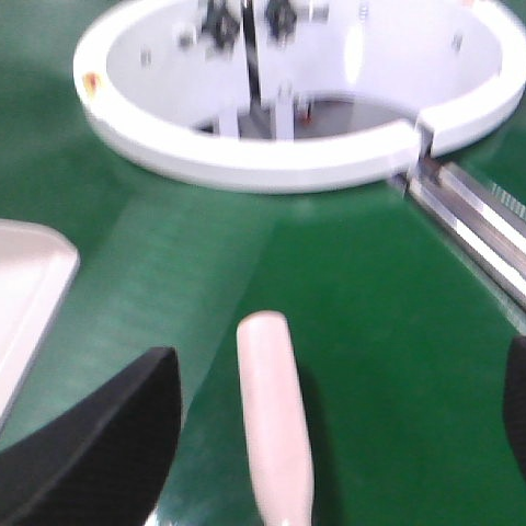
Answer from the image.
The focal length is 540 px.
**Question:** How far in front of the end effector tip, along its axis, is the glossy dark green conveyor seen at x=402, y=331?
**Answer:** 0.31 m.

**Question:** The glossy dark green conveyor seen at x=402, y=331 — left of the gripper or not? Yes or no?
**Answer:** No

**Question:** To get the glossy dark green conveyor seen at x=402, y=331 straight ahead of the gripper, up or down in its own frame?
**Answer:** Down.

